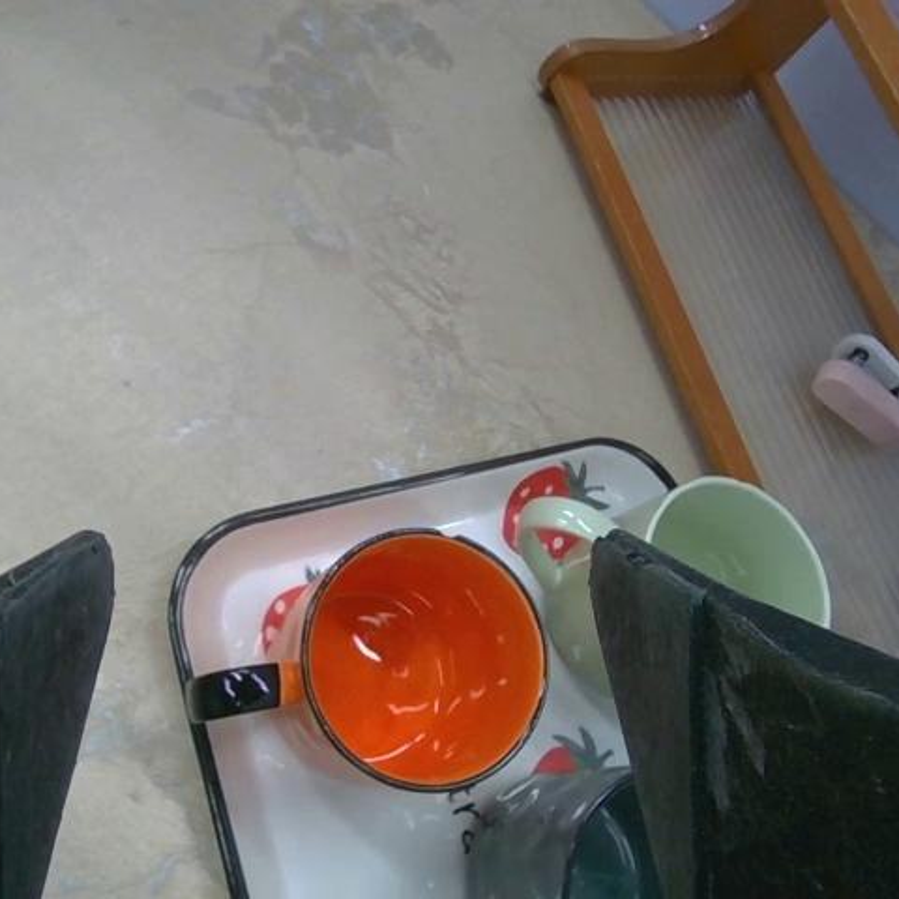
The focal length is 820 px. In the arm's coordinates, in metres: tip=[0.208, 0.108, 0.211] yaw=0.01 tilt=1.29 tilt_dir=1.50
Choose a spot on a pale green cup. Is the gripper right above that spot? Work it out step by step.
Pale green cup: at (716, 523)
Going straight down, the gripper lands at: (219, 678)
Error right in the picture ≈ 0.203 m
Error up in the picture ≈ 0.065 m
Picture right, in the arm's axes = (cos(yaw), sin(yaw)) = (cos(0.01), sin(0.01)) = (1.000, 0.010)
Picture up, in the arm's axes = (-sin(yaw), cos(yaw)) = (-0.010, 1.000)
Move = error right · picture right + error up · picture up = 0.203 · (1.000, 0.010) + 0.065 · (-0.010, 1.000) = (0.202, 0.067) m
Goal = tip + move = (0.208, 0.108) + (0.202, 0.067) = (0.410, 0.175) m
Length of the move = √(0.202² + 0.067²) = 0.213 m
Lined up (within 0.02 m)? 0.213 ≥ 0.02, so no
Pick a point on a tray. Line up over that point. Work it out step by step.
Tray: at (319, 834)
Going straight down, the gripper lands at: (219, 678)
Error right in the picture ≈ 0.044 m
Error up in the picture ≈ -0.059 m
Picture right, in the arm's axes = (cos(yaw), sin(yaw)) = (cos(0.01), sin(0.01)) = (1.000, 0.010)
Picture up, in the arm's axes = (-sin(yaw), cos(yaw)) = (-0.010, 1.000)
Move = error right · picture right + error up · picture up = 0.044 · (1.000, 0.010) + (-0.059) · (-0.010, 1.000) = (0.045, -0.059) m
Goal = tip + move = (0.208, 0.108) + (0.045, -0.059) = (0.253, 0.049) m
Length of the move = √(0.045² + (-0.059)²) = 0.074 m
Lined up before the move (within 0.02 m)? 0.074 ≥ 0.02, so no
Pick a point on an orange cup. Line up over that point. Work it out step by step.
Orange cup: at (401, 669)
Going straight down, the gripper lands at: (219, 678)
Error right in the picture ≈ 0.077 m
Error up in the picture ≈ 0.006 m
Picture right, in the arm's axes = (cos(yaw), sin(yaw)) = (cos(0.01), sin(0.01)) = (1.000, 0.010)
Picture up, in the arm's axes = (-sin(yaw), cos(yaw)) = (-0.010, 1.000)
Move = error right · picture right + error up · picture up = 0.077 · (1.000, 0.010) + 0.006 · (-0.010, 1.000) = (0.077, 0.007) m
Goal = tip + move = (0.208, 0.108) + (0.077, 0.007) = (0.285, 0.115) m
Length of the move = √(0.077² + 0.007²) = 0.077 m
Lined up before the move (within 0.02 m)? 0.077 ≥ 0.02, so no
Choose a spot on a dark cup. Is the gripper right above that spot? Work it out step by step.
Dark cup: at (562, 838)
Going straight down, the gripper lands at: (219, 678)
Error right in the picture ≈ 0.109 m
Error up in the picture ≈ -0.058 m
Picture right, in the arm's axes = (cos(yaw), sin(yaw)) = (cos(0.01), sin(0.01)) = (1.000, 0.010)
Picture up, in the arm's axes = (-sin(yaw), cos(yaw)) = (-0.010, 1.000)
Move = error right · picture right + error up · picture up = 0.109 · (1.000, 0.010) + (-0.058) · (-0.010, 1.000) = (0.110, -0.057) m
Goal = tip + move = (0.208, 0.108) + (0.110, -0.057) = (0.318, 0.051) m
Length of the move = √(0.110² + (-0.057)²) = 0.124 m
Lined up (within 0.02 m)? 0.124 ≥ 0.02, so no
